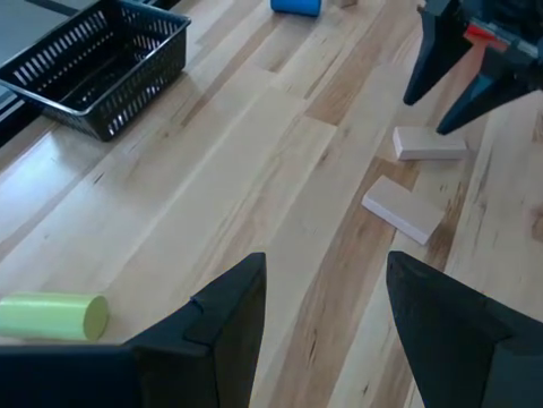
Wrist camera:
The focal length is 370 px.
Question: Find the depth of the green cylinder at <50, 315>. I need it in centimetres.
Answer: 24.7

Question: What is the depth value of the spot at pixel <121, 232>? I need it in centimetres.
Answer: 30.8

Question: Please report the distance between the lens and the spot at pixel <290, 178>. I need it in centimetres.
Answer: 33.0

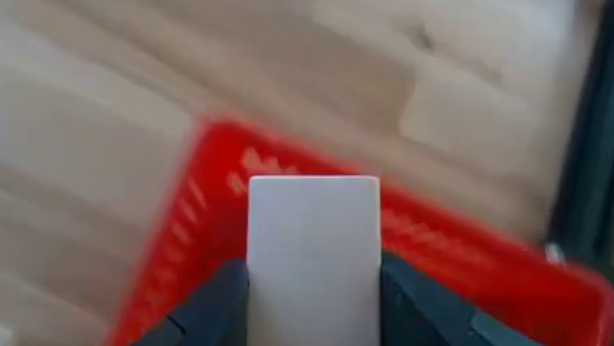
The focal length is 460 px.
Question: Find the depth of the red bin at <483, 289>. I need it in centimetres.
Answer: 18.3

Question: What is the depth value of the spot at pixel <505, 228>? I need it in centimetres.
Answer: 22.5

Question: Please report the distance between the lens and the plain light wood bar at <314, 248>. I need it in centimetres.
Answer: 10.5

